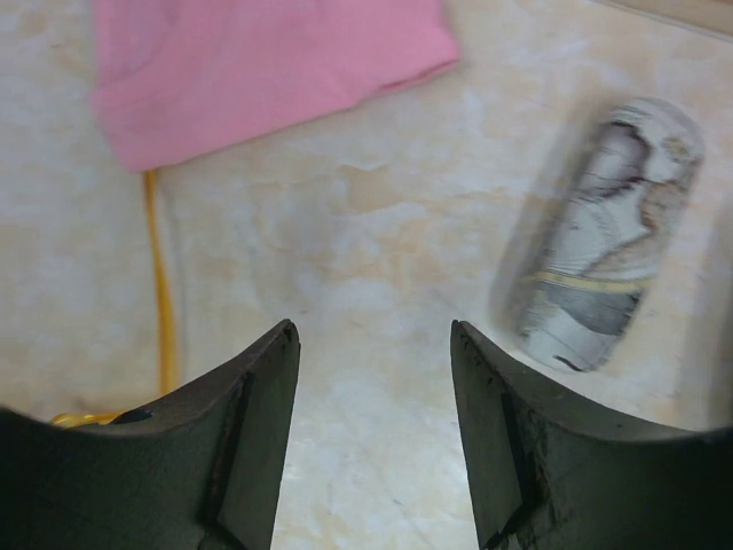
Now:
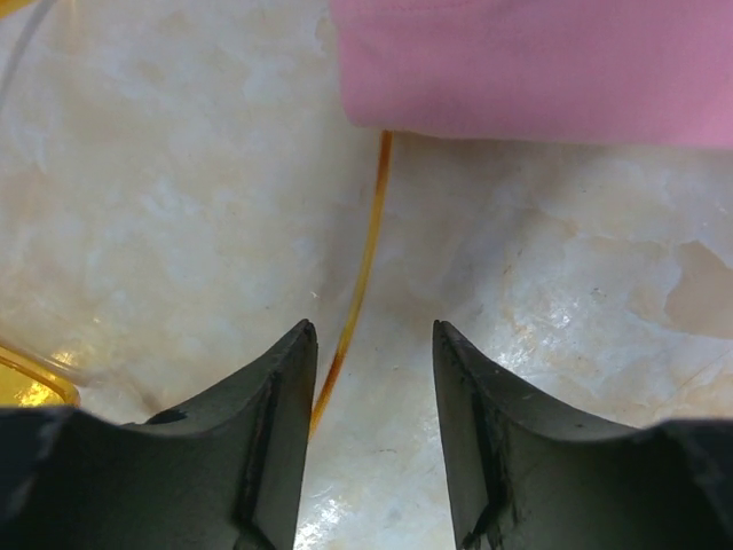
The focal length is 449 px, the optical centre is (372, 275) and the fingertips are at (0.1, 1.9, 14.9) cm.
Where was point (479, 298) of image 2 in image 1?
[250, 243]
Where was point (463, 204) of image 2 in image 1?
[216, 197]
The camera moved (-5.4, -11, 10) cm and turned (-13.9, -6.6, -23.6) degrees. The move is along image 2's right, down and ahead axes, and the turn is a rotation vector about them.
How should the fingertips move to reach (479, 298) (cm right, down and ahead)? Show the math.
Match in image 1: (250, 243)
Lens distortion: small
With the camera's turn undone = (250, 243) rotated by (13.9, 6.6, 23.6) degrees = (344, 96)
Shift in y = 96 - 298 = -202 px
Pixels from centre = 96 - 275 = -179 px
Depth = (focal length · move down - pixels from centre · move ahead) / shift = (449 · (-11) - (-179) · 10) / (-202) = (-4939 - (-1790)) / (-202) = -3149 / (-202) = 15.6 cm
Right of the camera = (x - centre x) · depth / focal length = (479 - 372) · 15.6 / 449 = 3.7 cm
Down from the camera = (y - centre y) · depth / focal length = (298 - 275) · 15.6 / 449 = 0.8 cm
Offset = (right, down, depth) - fingertips = (3.7, 0.8, 15.6) - (0.1, 1.9, 14.9) = (3.6, -1.1, 0.7) cm
Between the fingers? maybe
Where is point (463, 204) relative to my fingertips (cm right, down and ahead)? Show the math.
Match in image 1: (216, 197)
Lens distortion: small
With the camera's turn undone = (216, 197) rotated by (13.9, 6.6, 23.6) degrees = (329, 34)
Shift in y = 34 - 204 = -170 px
Pixels from centre = 34 - 275 = -241 px
Depth = (focal length · move down - pixels from centre · move ahead) / shift = (449 · (-11) - (-241) · 10) / (-170) = (-4939 - (-2410)) / (-170) = -2529 / (-170) = 14.9 cm
Right of the camera = (x - centre x) · depth / focal length = (463 - 372) · 14.9 / 449 = 3.0 cm
Down from the camera = (y - centre y) · depth / focal length = (204 - 275) · 14.9 / 449 = -2.4 cm
Offset = (right, down, depth) - fingertips = (3.0, -2.4, 14.9) - (0.1, 1.9, 14.9) = (2.9, -4.3, 0.0) cm
Between the fingers? no
